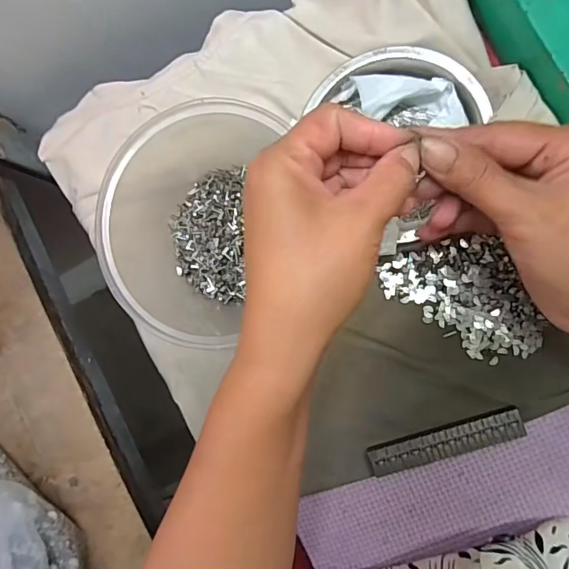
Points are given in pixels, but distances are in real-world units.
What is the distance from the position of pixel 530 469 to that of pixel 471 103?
0.239 metres

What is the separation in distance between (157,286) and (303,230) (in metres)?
0.173

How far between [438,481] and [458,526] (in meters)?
0.032

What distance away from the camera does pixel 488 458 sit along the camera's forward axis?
1.001 feet

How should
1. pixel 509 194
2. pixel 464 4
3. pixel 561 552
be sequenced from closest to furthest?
pixel 509 194 < pixel 561 552 < pixel 464 4

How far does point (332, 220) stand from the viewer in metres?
0.186

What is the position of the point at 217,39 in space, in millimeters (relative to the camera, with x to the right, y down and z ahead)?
(-52, -190, 356)

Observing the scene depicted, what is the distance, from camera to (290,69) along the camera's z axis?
1.089 feet

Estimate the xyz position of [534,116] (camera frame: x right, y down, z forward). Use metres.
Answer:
(0.150, -0.101, 0.275)

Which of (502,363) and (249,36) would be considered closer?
(502,363)

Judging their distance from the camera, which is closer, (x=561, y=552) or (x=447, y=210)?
(x=447, y=210)

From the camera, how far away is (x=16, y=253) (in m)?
0.339

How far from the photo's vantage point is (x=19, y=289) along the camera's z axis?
13.23 inches

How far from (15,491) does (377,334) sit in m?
0.269

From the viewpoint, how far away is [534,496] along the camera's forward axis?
299 millimetres

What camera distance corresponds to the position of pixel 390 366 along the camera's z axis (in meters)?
0.316

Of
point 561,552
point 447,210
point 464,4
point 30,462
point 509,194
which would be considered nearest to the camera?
point 509,194

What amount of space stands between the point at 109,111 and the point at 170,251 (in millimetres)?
124

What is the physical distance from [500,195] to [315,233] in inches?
3.37

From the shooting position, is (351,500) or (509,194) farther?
(351,500)

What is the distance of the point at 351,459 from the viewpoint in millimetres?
318

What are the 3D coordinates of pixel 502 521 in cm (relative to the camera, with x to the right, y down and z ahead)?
(14.4, 15.6, 30.2)

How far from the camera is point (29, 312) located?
0.335 m
